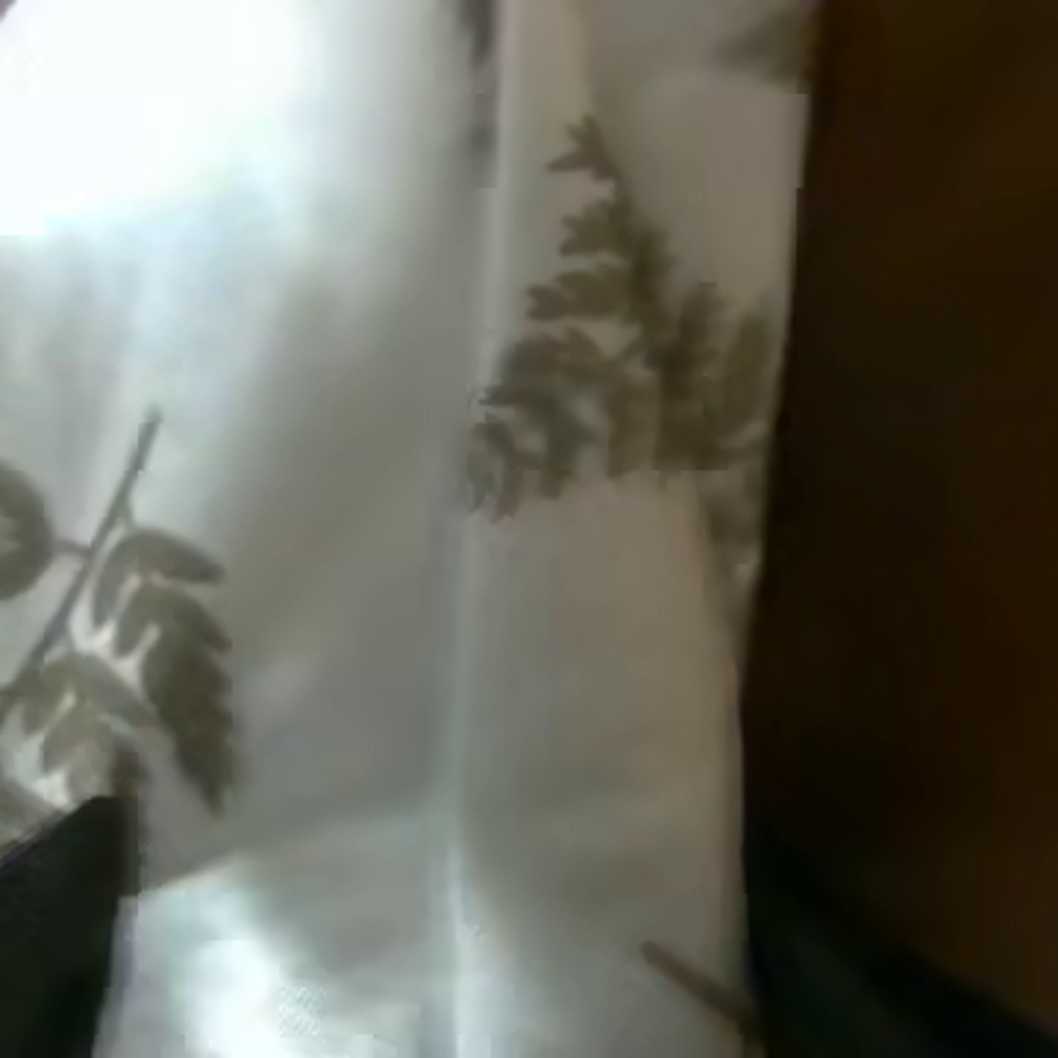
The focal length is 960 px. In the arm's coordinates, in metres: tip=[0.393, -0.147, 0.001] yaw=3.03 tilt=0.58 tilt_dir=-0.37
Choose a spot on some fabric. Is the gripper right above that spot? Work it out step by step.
Fabric: at (233, 515)
Spot straight below the gripper: (409, 874)
Offset right in the image ≈ -0.015 m
Offset up in the image ≈ 0.036 m
Image right, in the arm's axes = (cos(yaw), sin(yaw)) = (cos(3.03), sin(3.03)) = (-0.994, 0.111)
Image up, in the arm's axes = (-sin(yaw), cos(yaw)) = (-0.111, -0.994)
Move = offset right × image right + offset up × image up = -0.015 × (-0.994, 0.111) + 0.036 × (-0.111, -0.994) = (0.011, -0.037) m
Target = tip + move = (0.393, -0.147) + (0.011, -0.037) = (0.404, -0.184) m
Length of the move = √(0.011² + (-0.037)²) = 0.039 m
Lined up (within 0.02 m)? 0.039 ≥ 0.02, so no
